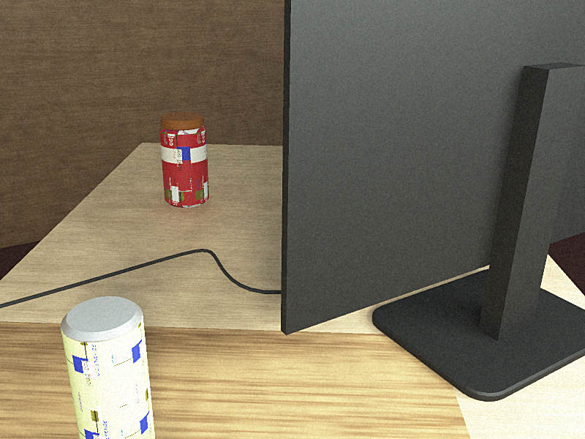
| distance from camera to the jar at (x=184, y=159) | 0.88 meters |
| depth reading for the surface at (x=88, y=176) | 2.97 meters |
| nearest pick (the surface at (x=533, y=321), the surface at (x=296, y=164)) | the surface at (x=296, y=164) |
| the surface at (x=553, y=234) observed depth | 0.61 meters |
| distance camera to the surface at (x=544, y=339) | 0.58 meters |
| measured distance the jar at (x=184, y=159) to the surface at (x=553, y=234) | 0.54 meters |
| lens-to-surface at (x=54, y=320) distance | 0.61 meters |
